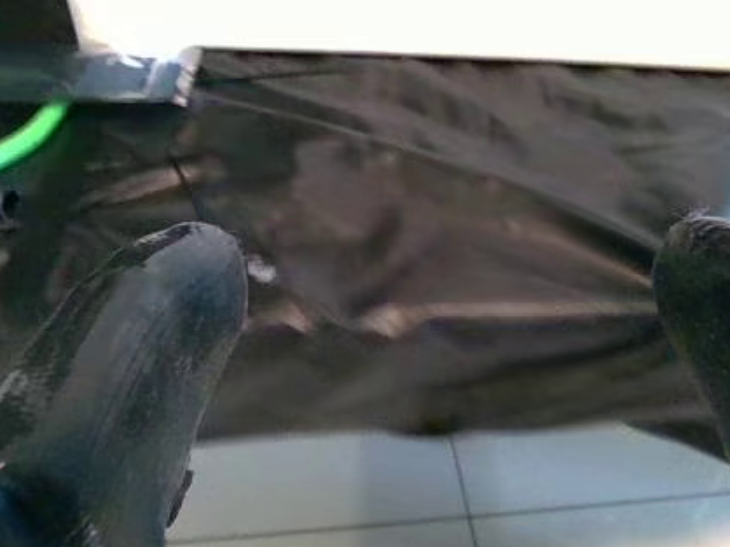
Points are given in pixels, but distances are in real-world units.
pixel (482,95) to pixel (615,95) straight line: 7.0 centimeters
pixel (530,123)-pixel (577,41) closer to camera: Pixel (530,123)
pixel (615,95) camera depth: 35.6 centimeters
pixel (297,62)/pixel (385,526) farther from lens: Pixel (385,526)
